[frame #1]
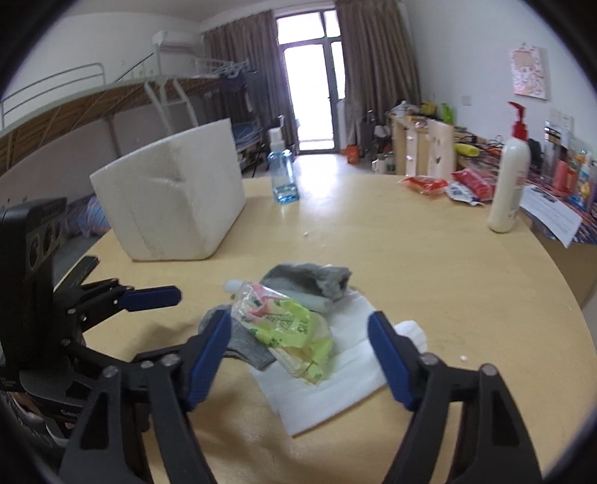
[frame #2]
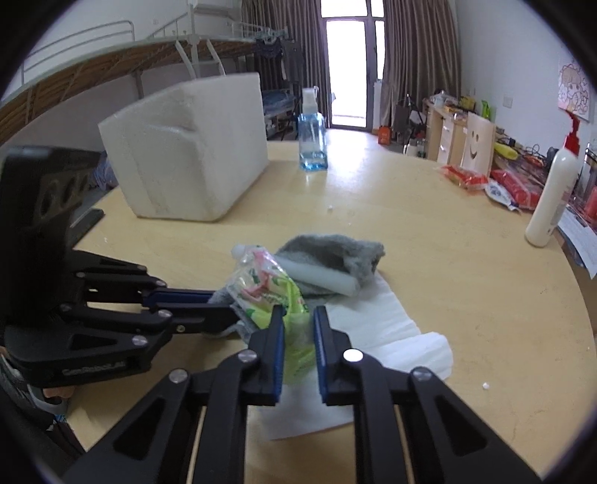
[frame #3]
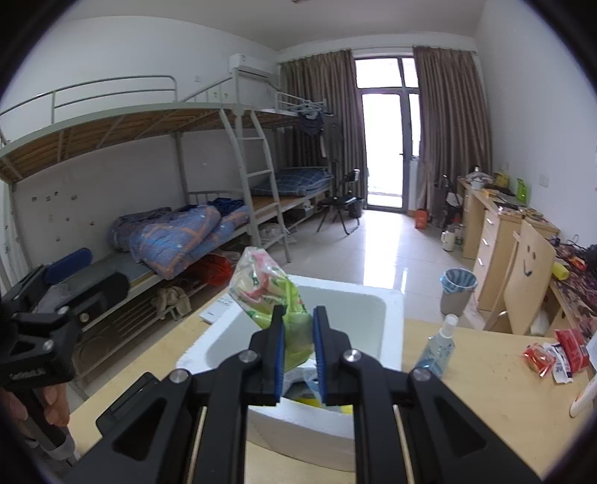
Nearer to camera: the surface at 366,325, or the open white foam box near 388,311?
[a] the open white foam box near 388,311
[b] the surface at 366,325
[a] the open white foam box near 388,311
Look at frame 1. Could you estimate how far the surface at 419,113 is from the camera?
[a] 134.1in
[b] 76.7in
[b] 76.7in
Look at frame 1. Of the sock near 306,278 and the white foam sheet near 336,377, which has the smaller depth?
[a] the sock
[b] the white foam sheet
[b] the white foam sheet
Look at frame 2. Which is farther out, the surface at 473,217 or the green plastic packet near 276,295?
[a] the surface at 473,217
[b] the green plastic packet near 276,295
[a] the surface at 473,217
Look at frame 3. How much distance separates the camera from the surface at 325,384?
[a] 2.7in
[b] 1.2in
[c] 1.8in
[a] 2.7in
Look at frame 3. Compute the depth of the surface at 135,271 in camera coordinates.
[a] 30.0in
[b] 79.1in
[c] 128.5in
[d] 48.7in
[d] 48.7in
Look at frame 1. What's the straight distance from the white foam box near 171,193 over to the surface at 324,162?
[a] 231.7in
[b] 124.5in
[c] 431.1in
[b] 124.5in
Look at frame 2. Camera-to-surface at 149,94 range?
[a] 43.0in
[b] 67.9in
[b] 67.9in
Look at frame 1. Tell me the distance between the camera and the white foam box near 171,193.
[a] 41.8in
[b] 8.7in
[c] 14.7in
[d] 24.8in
[b] 8.7in
